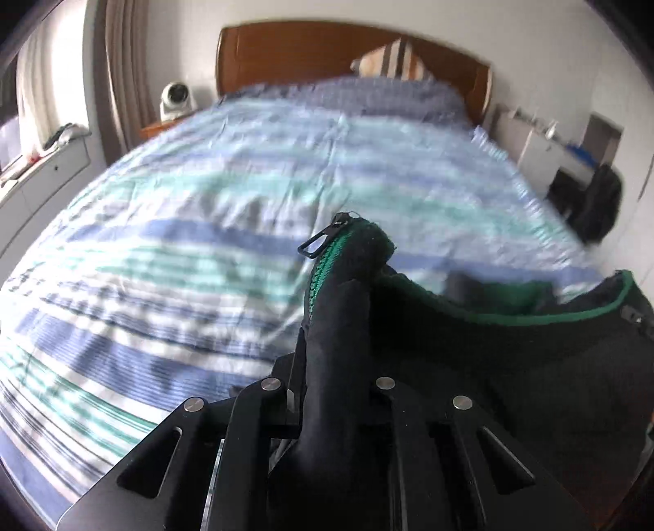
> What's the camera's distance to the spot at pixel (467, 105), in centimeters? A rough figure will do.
The camera is 122 centimeters from the spot at pixel (467, 105).
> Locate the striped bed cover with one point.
(184, 253)
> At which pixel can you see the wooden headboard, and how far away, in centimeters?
(310, 53), 110 centimeters
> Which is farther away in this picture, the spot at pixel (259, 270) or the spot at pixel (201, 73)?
the spot at pixel (201, 73)
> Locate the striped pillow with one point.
(388, 61)
